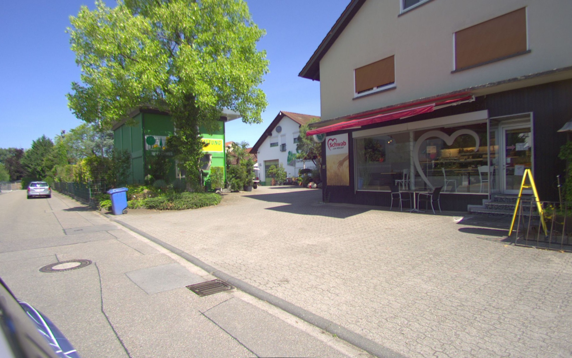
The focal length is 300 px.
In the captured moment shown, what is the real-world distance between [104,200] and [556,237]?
16004 millimetres

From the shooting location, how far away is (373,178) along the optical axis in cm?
1284

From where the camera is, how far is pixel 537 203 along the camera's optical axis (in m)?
6.66

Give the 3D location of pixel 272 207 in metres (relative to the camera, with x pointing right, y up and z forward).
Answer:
(-0.39, -1.17, 12.20)

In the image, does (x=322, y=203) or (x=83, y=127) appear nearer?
(x=322, y=203)

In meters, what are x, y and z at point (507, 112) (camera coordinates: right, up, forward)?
(7.07, 1.99, 9.28)

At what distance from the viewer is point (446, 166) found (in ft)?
40.2

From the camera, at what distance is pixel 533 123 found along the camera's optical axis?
8878 mm

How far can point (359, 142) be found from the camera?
512 inches

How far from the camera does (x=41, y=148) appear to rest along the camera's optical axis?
77675 mm

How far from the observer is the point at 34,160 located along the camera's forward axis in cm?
7600

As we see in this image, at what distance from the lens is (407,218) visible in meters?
8.02

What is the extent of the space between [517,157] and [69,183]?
33.7m

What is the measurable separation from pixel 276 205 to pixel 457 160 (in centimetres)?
901

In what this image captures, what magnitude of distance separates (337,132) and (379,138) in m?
2.01

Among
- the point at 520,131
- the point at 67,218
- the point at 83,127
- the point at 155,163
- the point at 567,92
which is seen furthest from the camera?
the point at 83,127

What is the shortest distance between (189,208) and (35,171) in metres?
86.7

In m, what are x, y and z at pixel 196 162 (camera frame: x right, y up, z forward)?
(-4.29, 0.77, 14.89)

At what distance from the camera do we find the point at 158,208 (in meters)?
13.0

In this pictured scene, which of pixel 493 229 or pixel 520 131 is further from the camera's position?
pixel 520 131

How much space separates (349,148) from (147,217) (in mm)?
8497

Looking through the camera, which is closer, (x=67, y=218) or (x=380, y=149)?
(x=67, y=218)

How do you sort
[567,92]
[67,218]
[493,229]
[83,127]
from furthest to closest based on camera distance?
[83,127] > [67,218] > [567,92] > [493,229]
